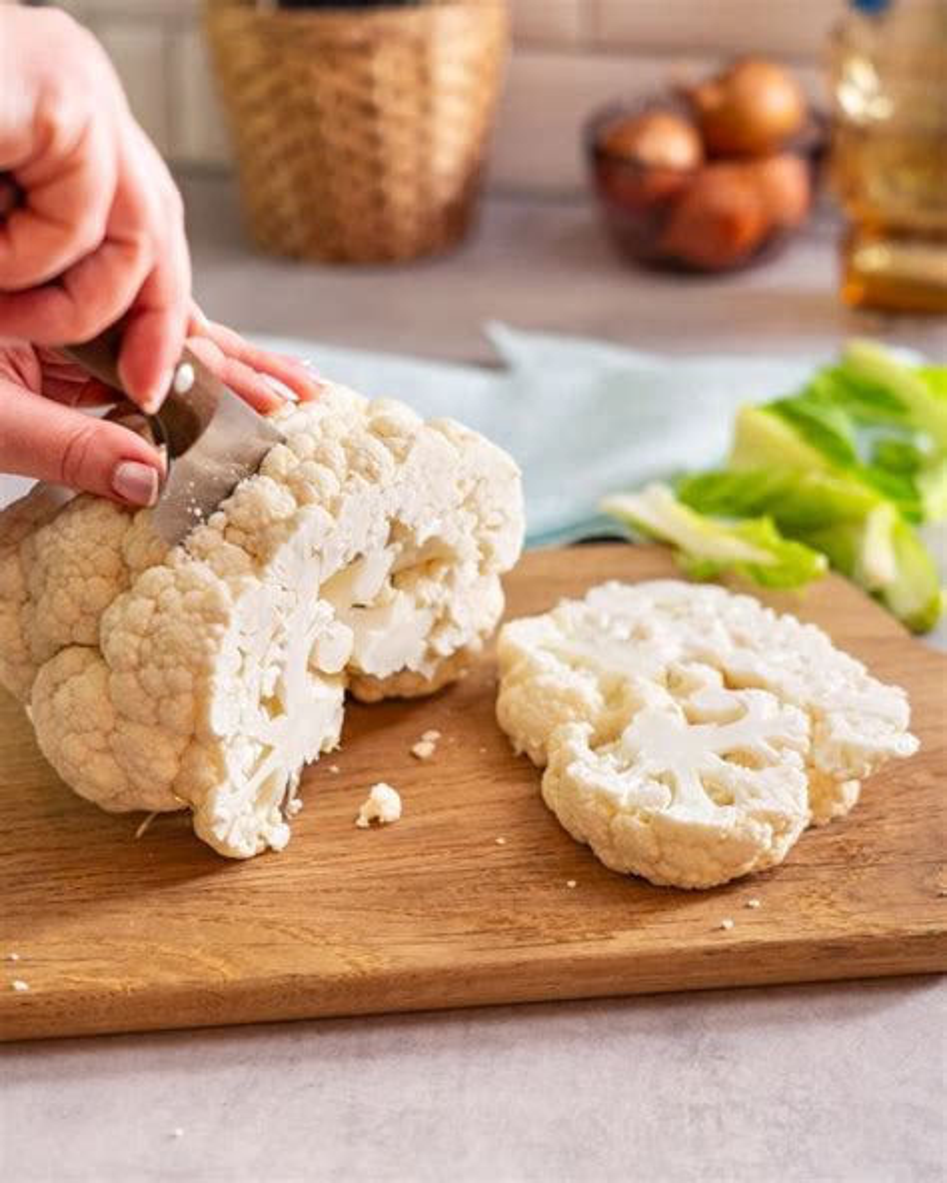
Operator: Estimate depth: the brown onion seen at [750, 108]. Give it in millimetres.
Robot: about 1835 mm
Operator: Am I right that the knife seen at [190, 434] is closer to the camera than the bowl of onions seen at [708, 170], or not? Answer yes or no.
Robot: yes
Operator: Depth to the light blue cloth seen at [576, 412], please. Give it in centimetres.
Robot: about 162.2 cm
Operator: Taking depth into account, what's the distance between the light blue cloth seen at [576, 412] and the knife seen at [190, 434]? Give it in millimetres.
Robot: about 457 mm
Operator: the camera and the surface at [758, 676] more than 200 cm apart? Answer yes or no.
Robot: no
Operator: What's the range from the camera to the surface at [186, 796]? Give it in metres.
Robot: about 1.204 m
